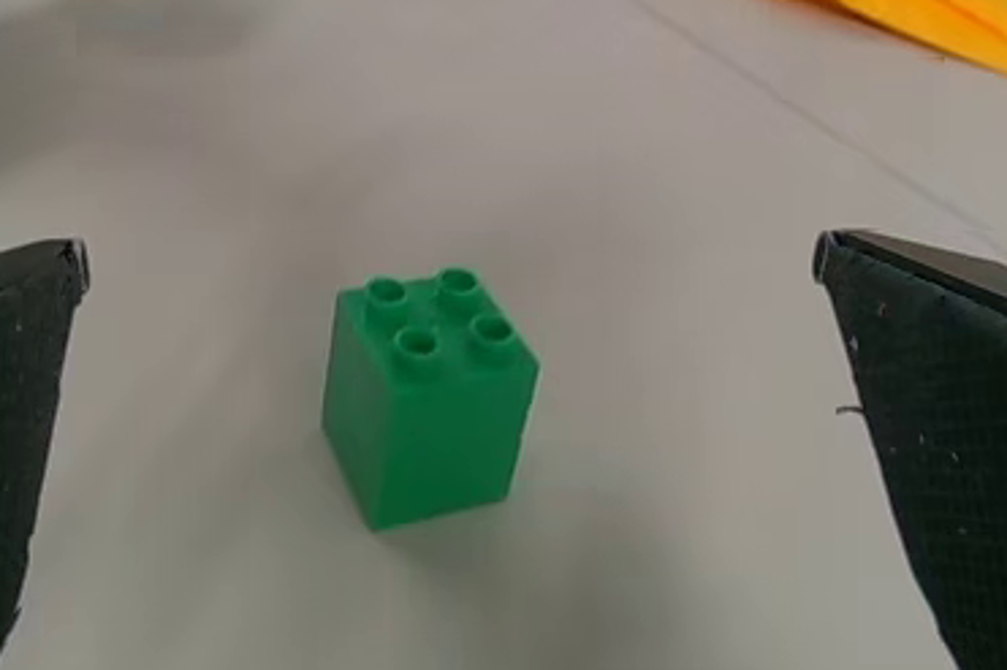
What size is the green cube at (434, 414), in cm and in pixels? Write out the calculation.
Actual span ≈ 5.0 cm
Edge pixels: (403, 283), (458, 509)
Apparent span = sqrt((458 - 403)^2 + (509 - 283)^2) = 233 px
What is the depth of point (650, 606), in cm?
21.3
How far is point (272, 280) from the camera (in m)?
0.283
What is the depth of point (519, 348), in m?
0.217
